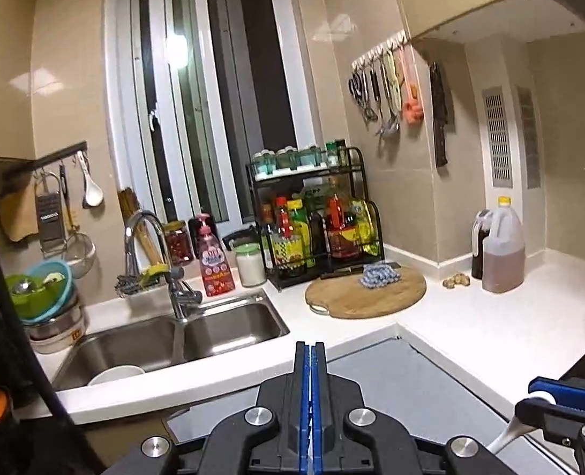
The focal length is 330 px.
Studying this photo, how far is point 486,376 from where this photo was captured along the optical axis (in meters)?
0.46

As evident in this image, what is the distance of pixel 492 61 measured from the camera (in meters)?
0.71

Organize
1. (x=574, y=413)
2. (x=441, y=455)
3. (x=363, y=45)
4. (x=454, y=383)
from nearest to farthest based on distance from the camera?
(x=441, y=455) < (x=574, y=413) < (x=454, y=383) < (x=363, y=45)

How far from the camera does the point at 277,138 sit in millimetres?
1246

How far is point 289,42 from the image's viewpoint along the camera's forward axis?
46.01 inches

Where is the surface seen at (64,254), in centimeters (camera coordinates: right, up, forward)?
(-82.9, -3.9, 98.4)

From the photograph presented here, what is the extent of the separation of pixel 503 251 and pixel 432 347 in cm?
33.5

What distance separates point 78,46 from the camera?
0.88 m

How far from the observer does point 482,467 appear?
0.165ft

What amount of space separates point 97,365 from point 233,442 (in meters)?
1.12

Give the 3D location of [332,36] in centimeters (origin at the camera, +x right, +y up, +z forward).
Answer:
(14.5, 80.6, 113.3)

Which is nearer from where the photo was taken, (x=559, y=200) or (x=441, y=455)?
(x=441, y=455)

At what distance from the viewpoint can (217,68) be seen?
1.14 m

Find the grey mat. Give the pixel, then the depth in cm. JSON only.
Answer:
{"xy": [417, 391], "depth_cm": 53.3}

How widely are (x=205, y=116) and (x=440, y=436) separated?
1228 mm

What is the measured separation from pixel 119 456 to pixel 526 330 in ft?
3.21

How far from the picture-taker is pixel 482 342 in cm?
55.9

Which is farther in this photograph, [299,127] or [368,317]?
[299,127]
